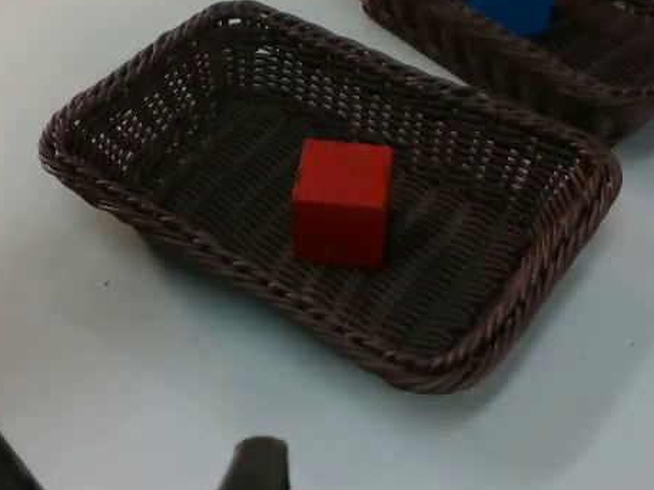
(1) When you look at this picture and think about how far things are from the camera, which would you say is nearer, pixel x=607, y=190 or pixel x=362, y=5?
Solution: pixel x=607, y=190
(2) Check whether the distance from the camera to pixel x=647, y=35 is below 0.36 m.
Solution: Nope
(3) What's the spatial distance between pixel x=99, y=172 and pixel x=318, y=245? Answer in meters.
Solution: 0.145
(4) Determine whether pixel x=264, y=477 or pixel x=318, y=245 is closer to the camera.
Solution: pixel x=264, y=477
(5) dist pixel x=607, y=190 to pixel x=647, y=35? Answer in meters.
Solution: 0.224
